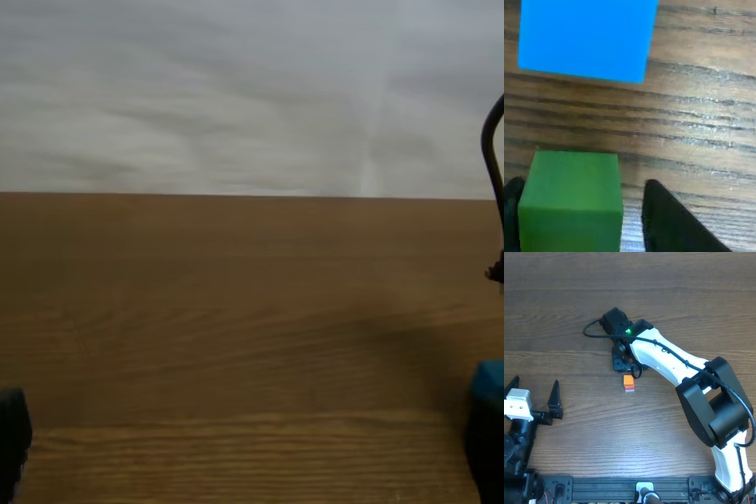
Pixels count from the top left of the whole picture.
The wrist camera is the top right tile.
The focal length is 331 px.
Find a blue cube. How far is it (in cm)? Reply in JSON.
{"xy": [592, 7], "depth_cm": 6.2}
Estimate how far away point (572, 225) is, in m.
0.079
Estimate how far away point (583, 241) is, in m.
0.081
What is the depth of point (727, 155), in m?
0.103
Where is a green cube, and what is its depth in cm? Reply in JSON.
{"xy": [568, 211], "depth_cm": 7.9}
